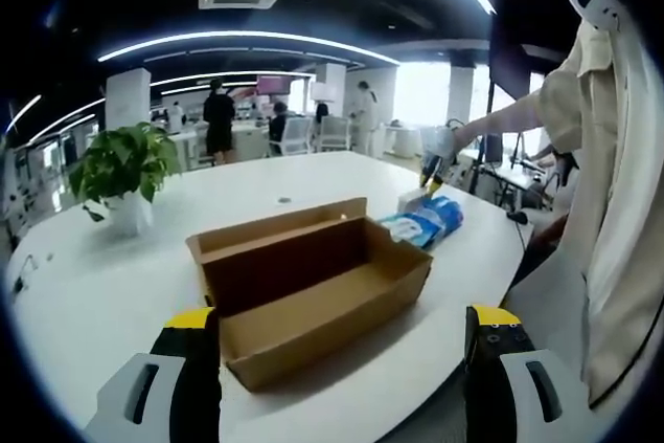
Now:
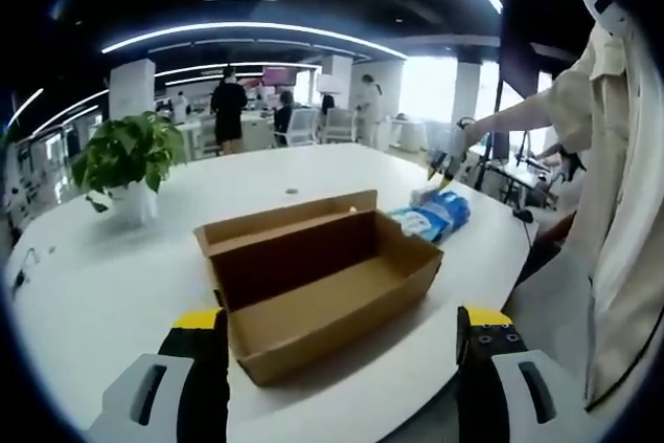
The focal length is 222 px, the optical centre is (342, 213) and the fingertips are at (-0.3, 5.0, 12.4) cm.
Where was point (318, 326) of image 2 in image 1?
[303, 331]
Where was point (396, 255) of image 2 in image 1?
[386, 261]
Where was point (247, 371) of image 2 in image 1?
[237, 376]
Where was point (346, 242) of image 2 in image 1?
[336, 249]
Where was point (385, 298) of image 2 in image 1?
[373, 303]
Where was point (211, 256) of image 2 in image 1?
[203, 263]
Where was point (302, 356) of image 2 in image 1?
[287, 362]
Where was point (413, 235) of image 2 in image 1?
[402, 241]
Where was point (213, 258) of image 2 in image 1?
[205, 265]
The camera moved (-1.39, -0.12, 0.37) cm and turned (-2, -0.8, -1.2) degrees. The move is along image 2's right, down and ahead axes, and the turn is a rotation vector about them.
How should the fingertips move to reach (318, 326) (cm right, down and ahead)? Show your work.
Same point in image 1: (303, 331)
Lens distortion: too large to triangulate
Estimated depth ≈ 26.9 cm
Right of the camera ≈ -3.3 cm
Down from the camera ≈ 15.3 cm
Offset = (right, down, depth) − fingertips = (-3.3, 15.3, 26.9) − (-0.3, 5.0, 12.4) = (-3.0, 10.3, 14.5) cm
Would the fingertips close on that exact spot? no
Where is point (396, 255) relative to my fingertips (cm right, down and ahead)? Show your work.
Same point in image 1: (386, 261)
Lens distortion: small
With the camera's turn undone = (386, 261) rotated by (2, 0.8, 1.2) degrees = (388, 254)
Shift in x = 388 − 396 = -8 px, too small to triangulate
Estimated depth ≈ 37.3 cm
Right of the camera ≈ 9.4 cm
Down from the camera ≈ 7.3 cm
Offset = (right, down, depth) − fingertips = (9.4, 7.3, 37.3) − (-0.3, 5.0, 12.4) = (9.7, 2.3, 24.9) cm
Would the fingertips close on that exact spot? no
